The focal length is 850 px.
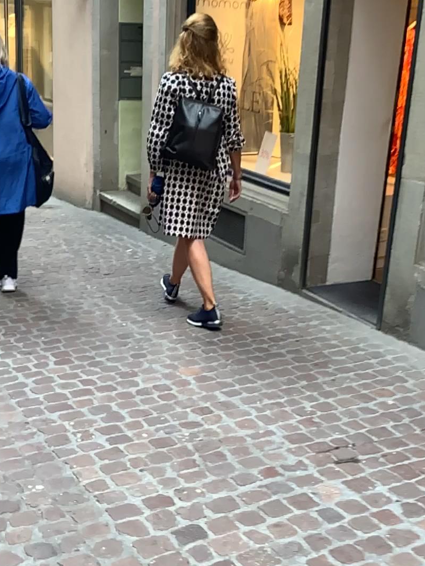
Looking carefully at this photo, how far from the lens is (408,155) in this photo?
13.8 ft

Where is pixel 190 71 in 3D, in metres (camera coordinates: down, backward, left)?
(-1.08, -4.36, 0.11)

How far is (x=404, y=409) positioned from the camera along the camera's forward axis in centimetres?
356

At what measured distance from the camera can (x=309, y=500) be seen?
2.82m

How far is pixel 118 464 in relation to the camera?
10.0ft

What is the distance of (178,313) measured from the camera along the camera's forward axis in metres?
4.81

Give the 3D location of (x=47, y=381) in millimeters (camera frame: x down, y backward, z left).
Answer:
(443, -3831, 744)

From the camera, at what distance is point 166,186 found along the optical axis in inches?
177

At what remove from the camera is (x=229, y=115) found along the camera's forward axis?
14.5 ft

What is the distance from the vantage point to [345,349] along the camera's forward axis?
4272 mm

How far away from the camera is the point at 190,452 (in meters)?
3.16

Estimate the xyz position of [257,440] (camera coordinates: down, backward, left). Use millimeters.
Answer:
(610, -3264, -175)

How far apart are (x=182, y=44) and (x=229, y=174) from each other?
2.37 ft
